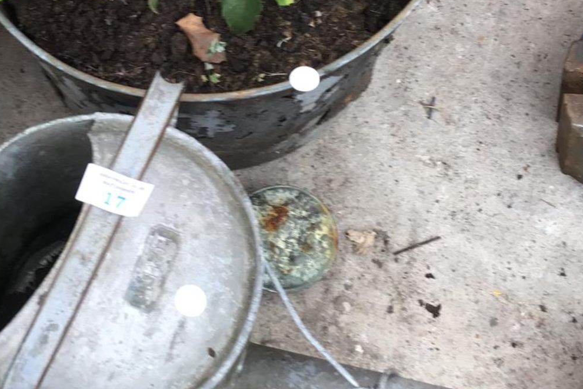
The camera's distance to the watering can handle at column 79, row 263 comes out to 0.696 m.
The metal bucket rim at column 258, row 90 has a depth from the camera of 0.831 m.
The spot at column 205, row 312 has a depth from the camera of 0.764 m.
The rusty metal disc sits 1.008 m from the camera.
The spot at column 317, row 224 lies at roughly 1.016 m from the camera.
